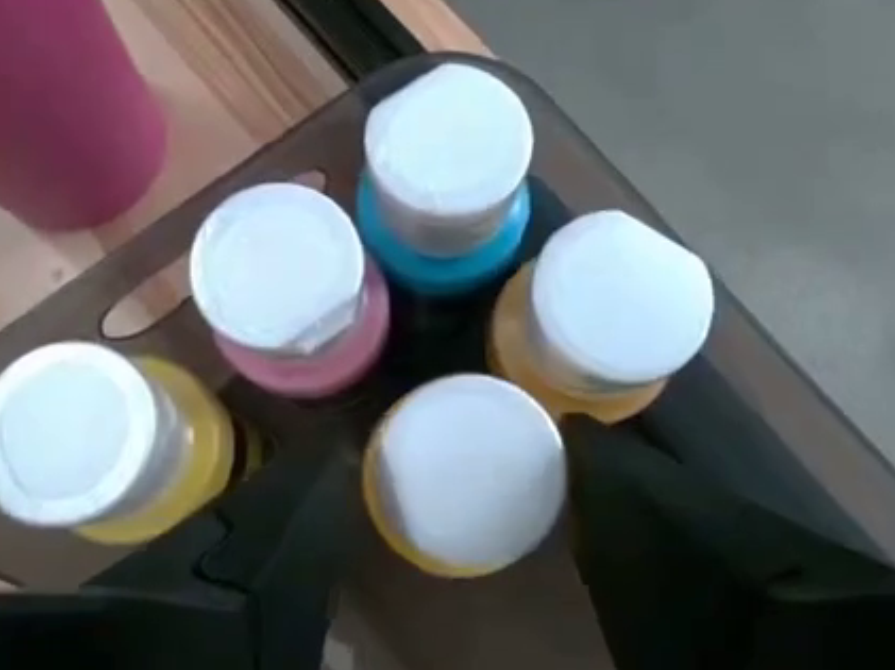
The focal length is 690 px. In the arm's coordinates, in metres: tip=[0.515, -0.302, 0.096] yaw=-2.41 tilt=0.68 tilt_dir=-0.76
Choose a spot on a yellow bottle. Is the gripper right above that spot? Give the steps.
Yellow bottle: at (464, 477)
Going straight down, the gripper lands at: (467, 441)
Error right in the picture ≈ -0.001 m
Error up in the picture ≈ -0.007 m
Picture right, in the arm's axes = (cos(yaw), sin(yaw)) = (cos(-2.41), sin(-2.41)) = (-0.744, -0.668)
Picture up, in the arm's axes = (-sin(yaw), cos(yaw)) = (0.668, -0.744)
Move = error right × picture right + error up × picture up = -0.001 × (-0.744, -0.668) + (-0.007) × (0.668, -0.744) = (-0.004, 0.006) m
New position = tip + move = (0.515, -0.302) + (-0.004, 0.006) = (0.511, -0.296) m
Distance to move = √((-0.004)² + 0.006²) = 0.007 m
Lined up (within 0.02 m)? 0.007 < 0.02, so yes
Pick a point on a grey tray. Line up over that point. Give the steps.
Grey tray: at (770, 469)
Going straight down, the gripper lands at: (467, 441)
Error right in the picture ≈ 0.081 m
Error up in the picture ≈ 0.003 m
Picture right, in the arm's axes = (cos(yaw), sin(yaw)) = (cos(-2.41), sin(-2.41)) = (-0.744, -0.668)
Picture up, in the arm's axes = (-sin(yaw), cos(yaw)) = (0.668, -0.744)
Move = error right × picture right + error up × picture up = 0.081 × (-0.744, -0.668) + 0.003 × (0.668, -0.744) = (-0.058, -0.056) m
New position = tip + move = (0.515, -0.302) + (-0.058, -0.056) = (0.457, -0.358) m
Distance to move = √((-0.058)² + (-0.056)²) = 0.081 m
Lined up before moving (within 0.02 m)? 0.081 ≥ 0.02, so no
